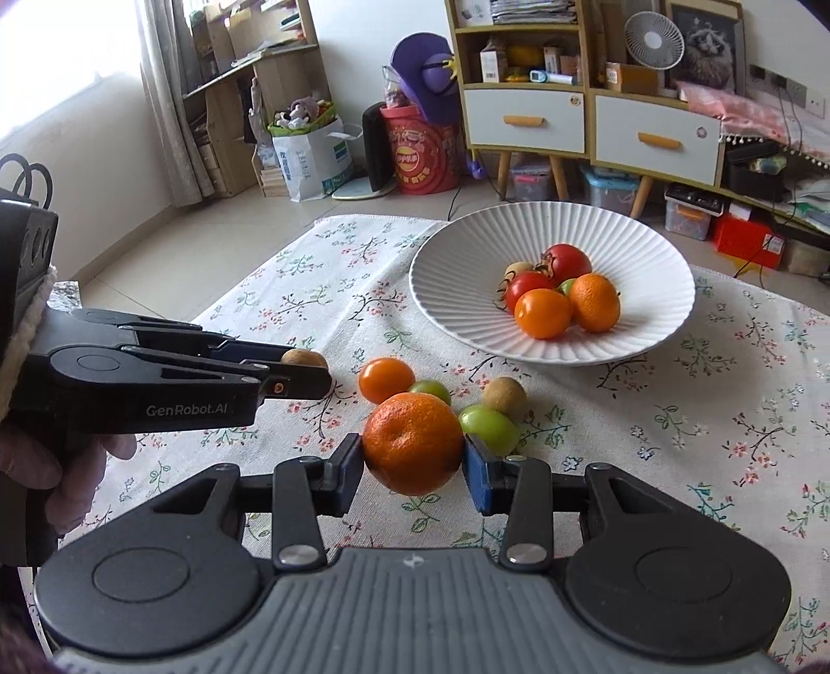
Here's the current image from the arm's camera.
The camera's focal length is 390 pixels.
If the orange fruit at 413,438 and the small brown round fruit at 506,396 swapped places, would the orange fruit at 413,438 end up closer to the camera than it is now? Answer in JSON. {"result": "no"}
If a fog effect that thickens with distance were added to this image, which of the green fruit at 499,434 or the orange fruit at 413,438 would stay more clearly visible? Answer in JSON. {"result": "the orange fruit"}
